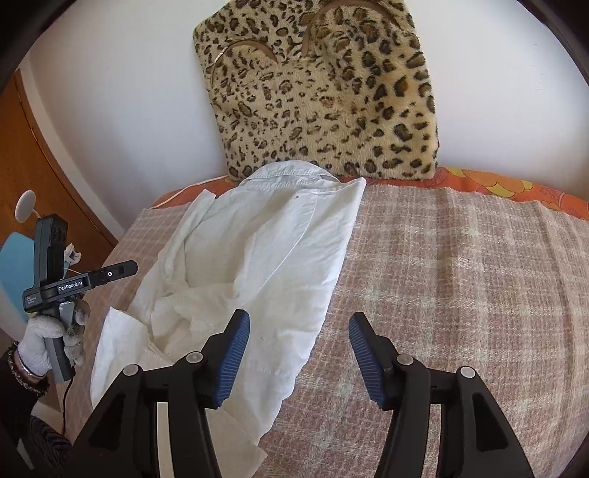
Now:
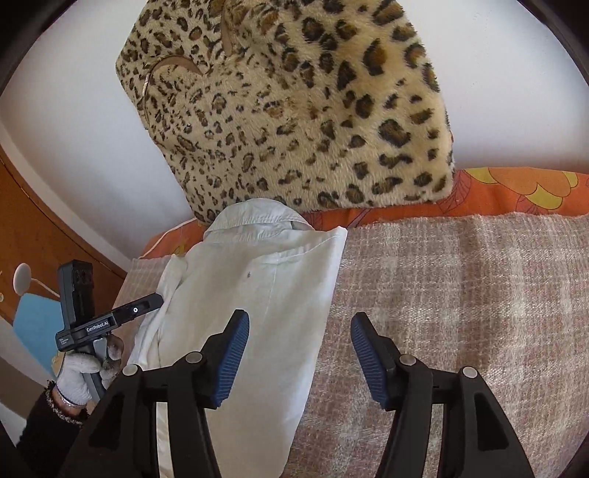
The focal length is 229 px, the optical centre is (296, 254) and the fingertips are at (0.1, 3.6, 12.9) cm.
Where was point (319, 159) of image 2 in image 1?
[351, 140]
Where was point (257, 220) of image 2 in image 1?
[297, 173]
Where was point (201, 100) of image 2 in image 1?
[271, 80]
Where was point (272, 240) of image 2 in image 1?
[309, 185]
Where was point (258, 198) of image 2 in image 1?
[297, 160]
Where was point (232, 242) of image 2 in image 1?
[271, 187]
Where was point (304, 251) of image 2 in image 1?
[337, 189]
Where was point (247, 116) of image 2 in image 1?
[305, 101]
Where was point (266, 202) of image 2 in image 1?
[304, 163]
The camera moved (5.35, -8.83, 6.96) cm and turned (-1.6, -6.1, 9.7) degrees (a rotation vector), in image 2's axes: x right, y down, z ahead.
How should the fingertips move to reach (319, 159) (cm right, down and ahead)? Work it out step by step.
In image 1: (351, 140)
Lens distortion: too large to triangulate
Depth ≈ 19.0 cm
Right of the camera ≈ 2.0 cm
Down from the camera ≈ -8.4 cm
From the fingertips = (right, down, depth) − fingertips = (2.0, -8.4, 19.0) − (0.1, 3.6, 12.9) = (1.9, -12.0, 6.1) cm
Is that point where the fingertips would close? no
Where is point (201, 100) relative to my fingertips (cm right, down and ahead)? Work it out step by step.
In image 1: (271, 80)
Lens distortion: too large to triangulate
Depth ≈ 19.9 cm
Right of the camera ≈ -10.8 cm
Down from the camera ≈ -17.6 cm
From the fingertips = (right, down, depth) − fingertips = (-10.8, -17.6, 19.9) − (0.1, 3.6, 12.9) = (-10.9, -21.2, 7.0) cm
Is that point where the fingertips would close? no
